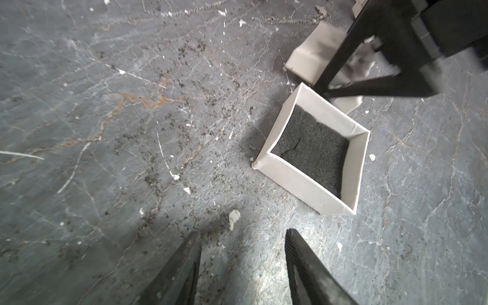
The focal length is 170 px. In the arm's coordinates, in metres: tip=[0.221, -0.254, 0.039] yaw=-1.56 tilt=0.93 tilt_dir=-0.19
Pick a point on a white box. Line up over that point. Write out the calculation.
White box: pixel (295, 181)
Spot straight below the gripper: (233, 239)
Gap right in the picture ≈ 0.039 m
Gap up in the picture ≈ 0.035 m
Picture right, in the arm's axes = (cos(yaw), sin(yaw)) = (cos(-1.56), sin(-1.56)) = (0.011, -1.000)
Picture up, in the arm's axes = (-sin(yaw), cos(yaw)) = (1.000, 0.011)
Move = gap right × picture right + gap up × picture up = 0.039 × (0.011, -1.000) + 0.035 × (1.000, 0.011) = (0.035, -0.039) m
Target = tip + move = (0.221, -0.254) + (0.035, -0.039) = (0.256, -0.293) m
Distance to move = √(0.035² + (-0.039)²) = 0.052 m
Lined up already (within 0.02 m)? 0.052 ≥ 0.02, so no
